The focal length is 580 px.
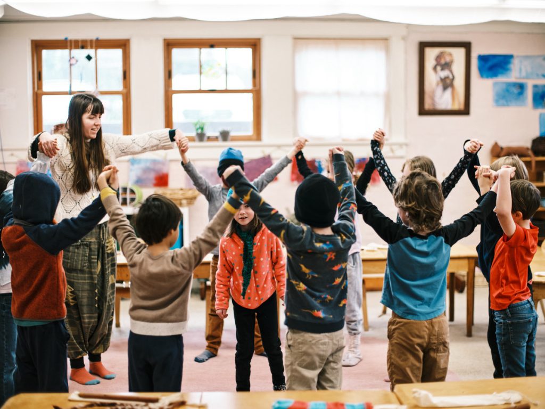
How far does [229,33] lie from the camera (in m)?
5.77

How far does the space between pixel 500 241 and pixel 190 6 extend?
3411 millimetres

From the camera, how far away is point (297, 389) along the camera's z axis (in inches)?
79.3

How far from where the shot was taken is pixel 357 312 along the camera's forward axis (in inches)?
142

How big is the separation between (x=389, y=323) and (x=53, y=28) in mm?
4857

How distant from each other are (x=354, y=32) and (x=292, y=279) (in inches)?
173

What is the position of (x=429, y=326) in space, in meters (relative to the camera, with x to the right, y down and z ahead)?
(0.59, 0.46, 2.18)

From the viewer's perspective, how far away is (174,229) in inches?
77.9

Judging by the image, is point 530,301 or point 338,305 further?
point 530,301

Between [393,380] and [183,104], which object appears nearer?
[393,380]

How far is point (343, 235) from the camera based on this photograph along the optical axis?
201cm

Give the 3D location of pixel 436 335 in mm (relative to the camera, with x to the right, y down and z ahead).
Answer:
(620, 495, 2182)

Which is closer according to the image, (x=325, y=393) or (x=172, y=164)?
(x=325, y=393)

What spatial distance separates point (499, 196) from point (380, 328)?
94.6 inches

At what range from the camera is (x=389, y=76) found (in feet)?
19.6

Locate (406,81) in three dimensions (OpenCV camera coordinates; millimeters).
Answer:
(1392, -1276, 5969)

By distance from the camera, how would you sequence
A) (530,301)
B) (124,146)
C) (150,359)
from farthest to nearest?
(124,146)
(530,301)
(150,359)

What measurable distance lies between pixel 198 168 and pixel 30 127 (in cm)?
174

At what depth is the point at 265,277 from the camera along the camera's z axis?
2709 mm

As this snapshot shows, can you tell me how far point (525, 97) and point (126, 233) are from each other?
5.33 meters

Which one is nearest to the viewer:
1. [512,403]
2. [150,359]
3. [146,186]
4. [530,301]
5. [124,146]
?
[512,403]

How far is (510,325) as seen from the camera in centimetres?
247

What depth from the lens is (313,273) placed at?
1980 mm
